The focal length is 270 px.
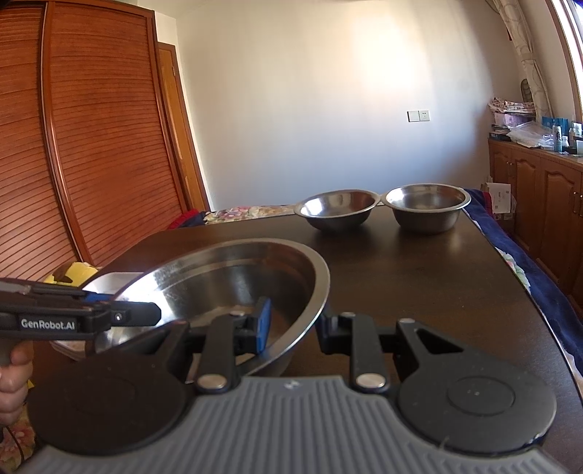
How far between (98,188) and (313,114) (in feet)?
5.21

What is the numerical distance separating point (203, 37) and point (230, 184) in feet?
4.70

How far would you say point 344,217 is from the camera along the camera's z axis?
13.57 inches

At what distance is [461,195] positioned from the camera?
0.32 metres

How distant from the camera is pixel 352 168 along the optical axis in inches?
78.47

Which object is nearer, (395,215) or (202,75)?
(395,215)

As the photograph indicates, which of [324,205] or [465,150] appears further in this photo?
[465,150]

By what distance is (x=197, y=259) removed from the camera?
0.667 feet

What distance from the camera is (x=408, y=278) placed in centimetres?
24.6

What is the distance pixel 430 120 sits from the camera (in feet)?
5.50

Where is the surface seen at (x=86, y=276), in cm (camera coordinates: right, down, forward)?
(-64.0, 11.4, 64.6)

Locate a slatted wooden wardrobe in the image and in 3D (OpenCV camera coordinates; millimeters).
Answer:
[91,146], at (-809, -373, 807)

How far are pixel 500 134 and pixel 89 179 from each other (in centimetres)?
235.8

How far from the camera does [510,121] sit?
1.25 m

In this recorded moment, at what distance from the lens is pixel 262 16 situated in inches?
64.72

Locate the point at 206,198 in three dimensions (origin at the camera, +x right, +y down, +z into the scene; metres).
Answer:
(-0.812, -0.388, 2.407)

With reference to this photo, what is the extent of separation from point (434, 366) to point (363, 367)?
1.9cm

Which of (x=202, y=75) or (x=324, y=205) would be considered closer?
(x=324, y=205)

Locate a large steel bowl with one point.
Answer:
(233, 277)
